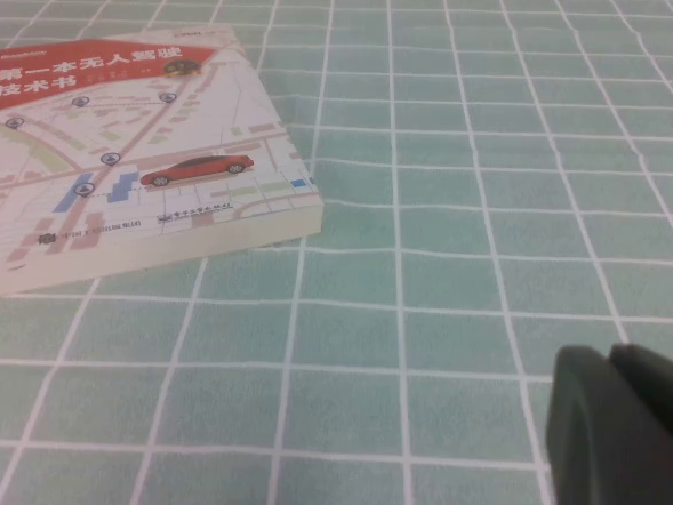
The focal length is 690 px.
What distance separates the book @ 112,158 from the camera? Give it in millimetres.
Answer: Estimated at 376mm.
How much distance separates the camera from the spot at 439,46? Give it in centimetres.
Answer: Approximately 52.3cm.
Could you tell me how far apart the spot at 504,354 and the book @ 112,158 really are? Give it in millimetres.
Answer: I'd say 230mm.
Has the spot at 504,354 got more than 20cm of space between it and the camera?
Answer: yes
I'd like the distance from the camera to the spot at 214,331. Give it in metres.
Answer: That's 0.299m.
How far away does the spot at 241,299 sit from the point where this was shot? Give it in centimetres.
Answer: About 31.5cm from the camera.
